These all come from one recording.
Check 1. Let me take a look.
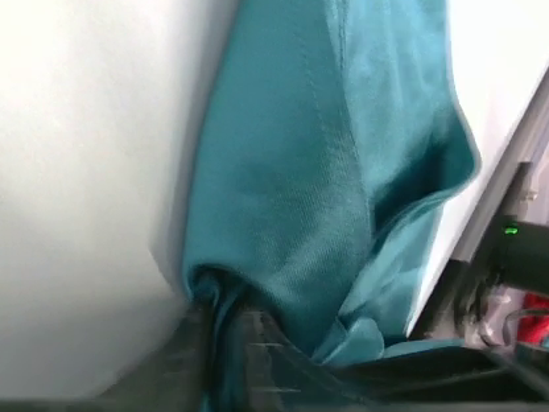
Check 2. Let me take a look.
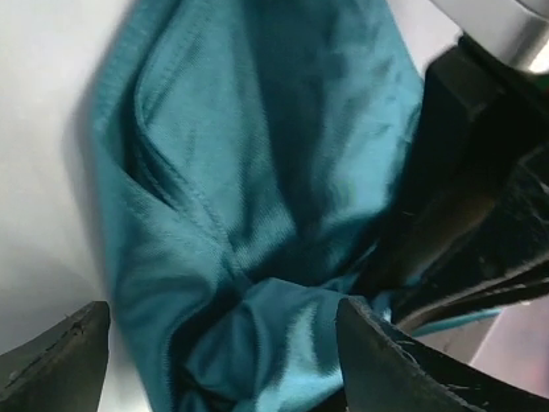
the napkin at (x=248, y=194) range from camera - 19.0 centimetres
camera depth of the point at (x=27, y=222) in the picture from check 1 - 10.1 centimetres
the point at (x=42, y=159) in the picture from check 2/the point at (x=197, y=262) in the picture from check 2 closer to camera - the point at (x=42, y=159) in the picture from check 2
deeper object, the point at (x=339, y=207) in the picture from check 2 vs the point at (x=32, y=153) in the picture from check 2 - the point at (x=339, y=207) in the picture from check 2
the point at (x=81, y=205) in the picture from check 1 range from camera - 11.2 centimetres
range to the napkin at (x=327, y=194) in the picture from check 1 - 15.5 centimetres
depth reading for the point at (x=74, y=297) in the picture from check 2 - 14.1 centimetres
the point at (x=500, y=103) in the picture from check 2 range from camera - 14.8 centimetres
